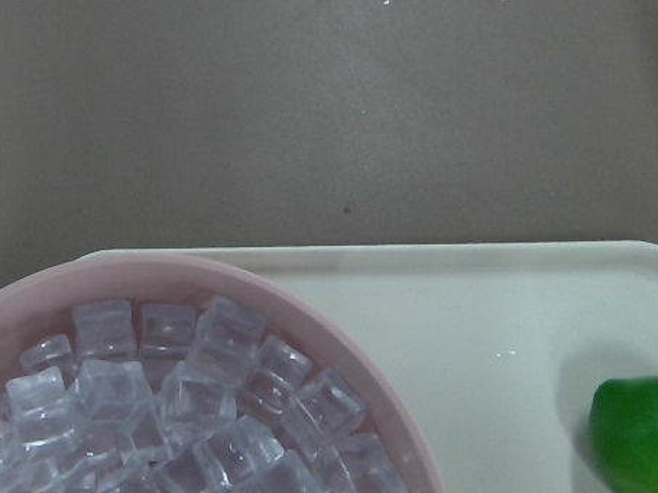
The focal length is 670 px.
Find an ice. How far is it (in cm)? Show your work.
Pixel: (106, 334)
Endpoints: (100, 301), (108, 358)
Size in pixels = √((108 − 100)² + (358 − 301)²) = 58 px
True size ≈ 2.2 cm
Distance from the camera = focal length × true size ÷ size in pixels = 670 × 2.2 ÷ 58 = 25.4 cm
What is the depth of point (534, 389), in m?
0.30
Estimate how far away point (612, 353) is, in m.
0.30
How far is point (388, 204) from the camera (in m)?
0.34
